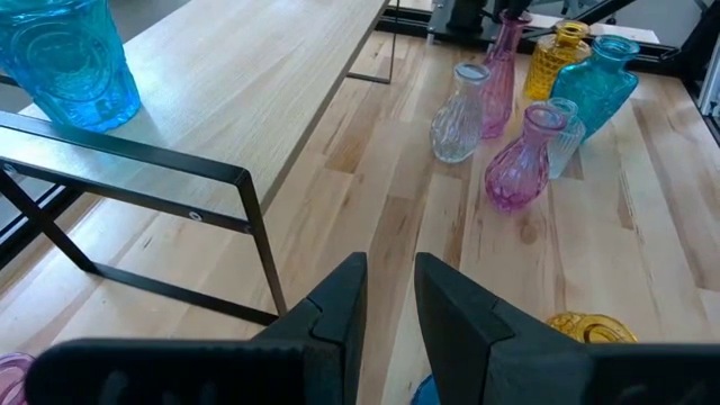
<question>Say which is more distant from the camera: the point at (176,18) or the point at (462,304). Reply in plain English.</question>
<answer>Seen from the camera, of the point at (176,18) and the point at (462,304) the further one is the point at (176,18).</answer>
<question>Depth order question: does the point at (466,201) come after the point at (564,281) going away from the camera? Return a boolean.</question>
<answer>True</answer>
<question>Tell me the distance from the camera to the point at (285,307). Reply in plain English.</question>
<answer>From the viewpoint of this photo, the point at (285,307) is 29.0 centimeters away.</answer>
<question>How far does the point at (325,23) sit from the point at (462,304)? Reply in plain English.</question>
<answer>The direct distance between the point at (462,304) and the point at (325,23) works out to 35.4 centimeters.</answer>
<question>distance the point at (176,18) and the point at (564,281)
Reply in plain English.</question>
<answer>Taking depth into account, the point at (176,18) and the point at (564,281) are 45.4 centimeters apart.</answer>
